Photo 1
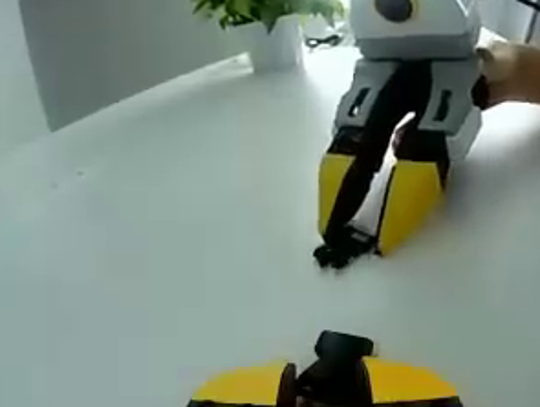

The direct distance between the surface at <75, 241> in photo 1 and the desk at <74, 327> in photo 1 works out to 0.112 m.
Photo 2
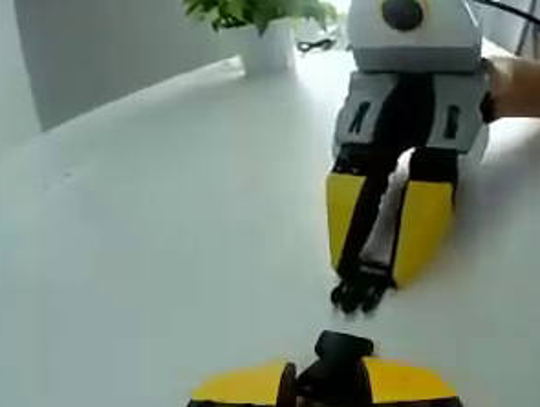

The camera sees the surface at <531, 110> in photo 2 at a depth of 0.256 m.
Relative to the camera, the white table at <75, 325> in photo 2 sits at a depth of 0.180 m.
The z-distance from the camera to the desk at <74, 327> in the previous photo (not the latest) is 0.184 m.
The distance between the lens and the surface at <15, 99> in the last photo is 2.289 m.
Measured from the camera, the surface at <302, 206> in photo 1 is 0.253 m away.
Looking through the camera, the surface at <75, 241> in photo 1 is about 0.279 m away.
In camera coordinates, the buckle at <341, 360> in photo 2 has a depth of 0.121 m.
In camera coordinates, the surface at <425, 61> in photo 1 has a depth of 0.217 m.
